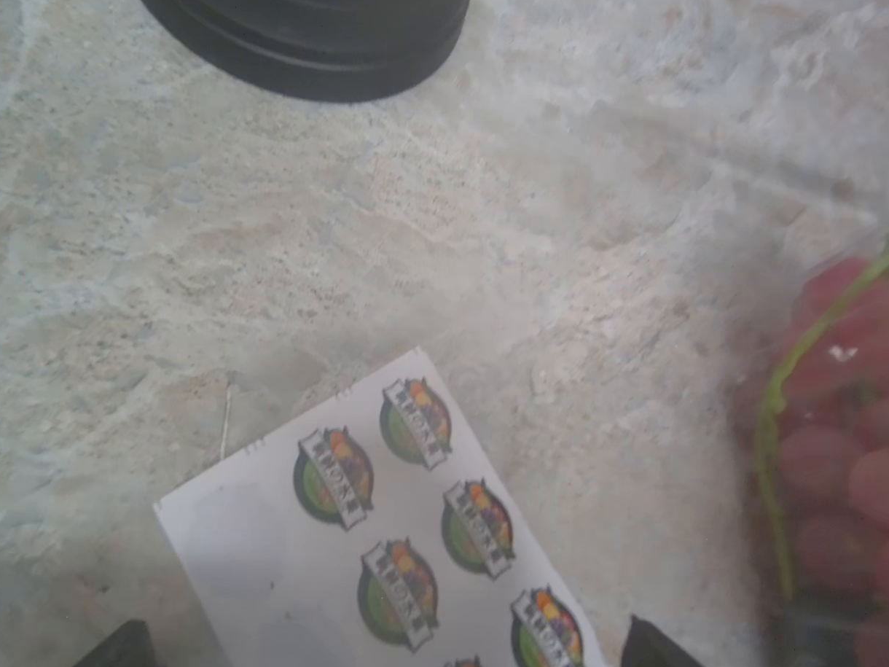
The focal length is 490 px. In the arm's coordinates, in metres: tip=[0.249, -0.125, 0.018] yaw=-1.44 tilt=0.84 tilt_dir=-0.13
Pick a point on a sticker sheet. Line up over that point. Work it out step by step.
Sticker sheet: pixel (407, 636)
Spot straight below the gripper: (373, 623)
Gap right in the image ≈ 0.008 m
Gap up in the image ≈ -0.002 m
Image right, in the arm's axes = (cos(yaw), sin(yaw)) = (cos(-1.44), sin(-1.44)) = (0.130, -0.991)
Image up, in the arm's axes = (-sin(yaw), cos(yaw)) = (0.991, 0.130)
Move = gap right × image right + gap up × image up = 0.008 × (0.130, -0.991) + (-0.002) × (0.991, 0.130) = (-0.001, -0.008) m
Goal = tip + move = (0.249, -0.125) + (-0.001, -0.008) = (0.248, -0.133) m
Distance to move = √((-0.001)² + (-0.008)²) = 0.008 m
Lined up already (within 0.02 m)? 0.008 < 0.02, so yes
